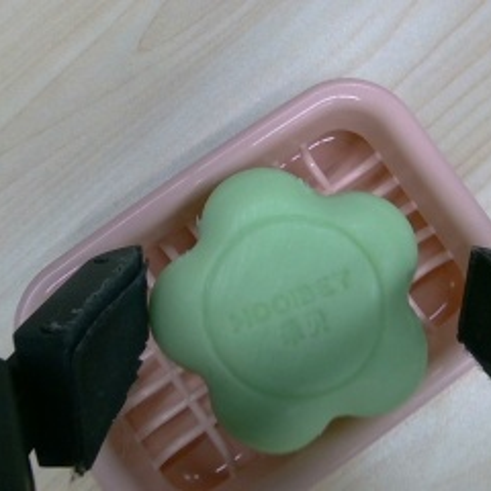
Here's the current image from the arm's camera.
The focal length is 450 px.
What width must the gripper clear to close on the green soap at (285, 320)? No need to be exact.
Roughly 6 cm
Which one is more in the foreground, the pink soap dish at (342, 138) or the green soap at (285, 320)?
The green soap
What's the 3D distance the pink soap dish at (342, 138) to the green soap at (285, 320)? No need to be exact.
Roughly 7 cm
